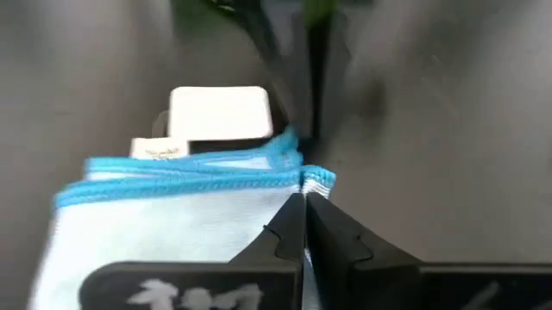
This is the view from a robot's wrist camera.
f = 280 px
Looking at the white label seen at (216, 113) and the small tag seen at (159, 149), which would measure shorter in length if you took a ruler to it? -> small tag
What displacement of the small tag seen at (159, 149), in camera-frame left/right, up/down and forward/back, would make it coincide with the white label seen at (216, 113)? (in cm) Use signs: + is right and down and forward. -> 2.4, -2.0, 1.7
